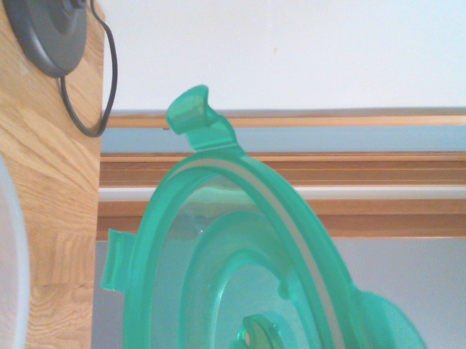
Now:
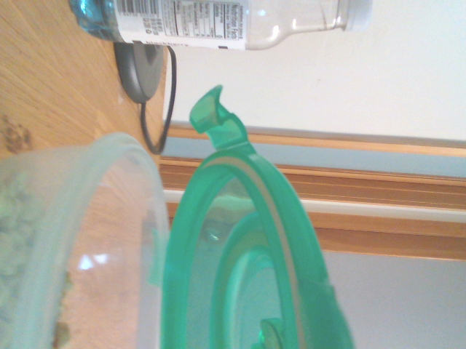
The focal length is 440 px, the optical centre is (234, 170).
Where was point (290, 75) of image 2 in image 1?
[243, 47]
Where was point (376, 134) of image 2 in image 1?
[345, 107]
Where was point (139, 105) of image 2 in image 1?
[58, 79]
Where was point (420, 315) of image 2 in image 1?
[419, 296]
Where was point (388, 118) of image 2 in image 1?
[355, 88]
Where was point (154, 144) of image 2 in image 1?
[89, 126]
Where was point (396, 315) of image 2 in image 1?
[394, 297]
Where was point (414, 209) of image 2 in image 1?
[404, 188]
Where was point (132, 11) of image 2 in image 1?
out of view
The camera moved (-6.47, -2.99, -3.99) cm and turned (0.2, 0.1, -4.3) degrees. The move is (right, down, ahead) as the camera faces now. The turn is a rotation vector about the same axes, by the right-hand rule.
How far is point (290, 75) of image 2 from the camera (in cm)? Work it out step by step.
Same point in image 1: (243, 47)
Lens distortion: small
With the camera's turn undone = (243, 47) rotated by (-0.2, -0.1, 4.3) degrees = (251, 50)
Shift in x = 251 - 290 = -39 px
Pixels from centre = 251 - 234 = 17 px
Depth = (focal length * move right - pixels from centre * move ahead) / shift = (440 * (-6.47) - 17 * (-3.99)) / (-39) = (-2846.8 - (-67.83)) / (-39) = -2778.97 / (-39) = 71.3 cm
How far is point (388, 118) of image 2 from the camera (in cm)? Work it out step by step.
Same point in image 1: (355, 88)
Lens distortion: small
With the camera's turn undone = (355, 88) rotated by (-0.2, -0.1, 4.3) degrees = (360, 99)
Shift in x = 360 - 388 = -28 px
Pixels from centre = 360 - 234 = 126 px
Depth = (focal length * move right - pixels from centre * move ahead) / shift = (440 * (-6.47) - 126 * (-3.99)) / (-28) = (-2846.8 - (-502.74)) / (-28) = -2344.06 / (-28) = 83.7 cm
